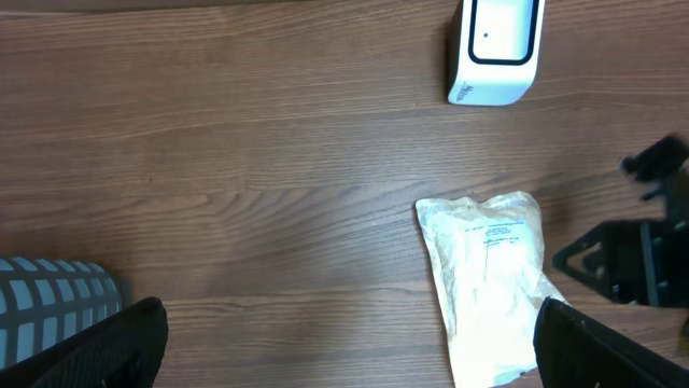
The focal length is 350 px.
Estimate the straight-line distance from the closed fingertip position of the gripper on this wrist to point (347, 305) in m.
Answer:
0.33

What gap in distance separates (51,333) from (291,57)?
1.230 ft

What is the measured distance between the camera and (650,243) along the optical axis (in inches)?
9.93

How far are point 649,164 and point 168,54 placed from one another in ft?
1.75

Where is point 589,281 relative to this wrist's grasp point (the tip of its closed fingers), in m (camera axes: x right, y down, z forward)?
(0.213, 0.041, 0.207)

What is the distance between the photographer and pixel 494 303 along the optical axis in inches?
15.17

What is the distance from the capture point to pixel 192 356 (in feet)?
1.31

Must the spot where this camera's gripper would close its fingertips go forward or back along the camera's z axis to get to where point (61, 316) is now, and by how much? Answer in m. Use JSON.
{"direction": "forward", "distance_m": 0.184}

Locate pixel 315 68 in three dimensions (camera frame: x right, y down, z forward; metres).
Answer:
(-0.039, -0.165, 0.452)

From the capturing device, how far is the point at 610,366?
0.218 feet

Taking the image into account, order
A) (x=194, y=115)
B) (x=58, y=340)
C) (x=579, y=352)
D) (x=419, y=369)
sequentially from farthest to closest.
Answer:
1. (x=194, y=115)
2. (x=419, y=369)
3. (x=58, y=340)
4. (x=579, y=352)

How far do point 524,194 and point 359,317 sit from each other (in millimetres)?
250

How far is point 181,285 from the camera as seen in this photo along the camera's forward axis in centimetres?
41.2

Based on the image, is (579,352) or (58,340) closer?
(579,352)

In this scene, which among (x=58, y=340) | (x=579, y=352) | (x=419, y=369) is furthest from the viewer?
(x=419, y=369)

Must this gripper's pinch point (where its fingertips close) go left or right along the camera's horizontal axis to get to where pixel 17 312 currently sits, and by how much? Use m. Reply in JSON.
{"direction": "left", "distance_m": 0.226}

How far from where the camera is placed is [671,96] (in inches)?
17.66

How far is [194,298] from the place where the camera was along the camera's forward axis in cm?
41.0

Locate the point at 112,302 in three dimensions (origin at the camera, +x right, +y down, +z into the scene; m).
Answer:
(-0.238, 0.109, 0.353)

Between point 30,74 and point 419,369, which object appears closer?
point 419,369

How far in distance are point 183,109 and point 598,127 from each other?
529mm

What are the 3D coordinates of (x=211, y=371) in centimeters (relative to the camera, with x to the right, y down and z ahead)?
(-15.4, 20.1, 39.8)

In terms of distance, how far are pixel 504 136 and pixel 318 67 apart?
0.25m

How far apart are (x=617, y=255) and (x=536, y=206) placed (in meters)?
0.15

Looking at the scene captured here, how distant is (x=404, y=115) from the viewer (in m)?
0.44

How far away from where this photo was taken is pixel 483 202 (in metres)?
0.43

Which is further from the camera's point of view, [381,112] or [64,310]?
[381,112]
